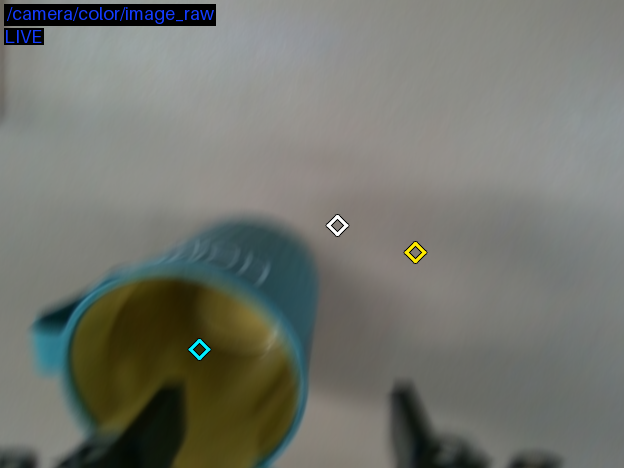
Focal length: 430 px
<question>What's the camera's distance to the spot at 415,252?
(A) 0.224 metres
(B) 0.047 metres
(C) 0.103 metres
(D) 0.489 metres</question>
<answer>A</answer>
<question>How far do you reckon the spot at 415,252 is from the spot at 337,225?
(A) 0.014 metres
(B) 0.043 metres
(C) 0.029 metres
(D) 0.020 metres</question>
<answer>B</answer>
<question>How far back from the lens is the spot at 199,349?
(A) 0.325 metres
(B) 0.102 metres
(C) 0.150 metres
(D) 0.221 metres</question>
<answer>D</answer>
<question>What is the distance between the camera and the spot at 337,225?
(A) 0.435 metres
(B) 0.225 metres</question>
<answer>B</answer>
